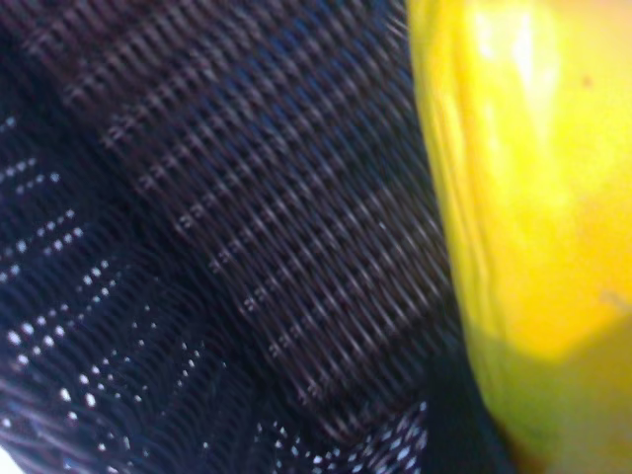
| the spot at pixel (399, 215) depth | 27 centimeters. |
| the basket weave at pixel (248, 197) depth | 26 centimeters. |
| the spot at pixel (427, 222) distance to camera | 28 centimeters. |
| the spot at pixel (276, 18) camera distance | 26 centimeters. |
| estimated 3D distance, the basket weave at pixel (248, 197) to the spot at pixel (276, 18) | 9 centimeters. |
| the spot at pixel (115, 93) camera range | 25 centimeters. |
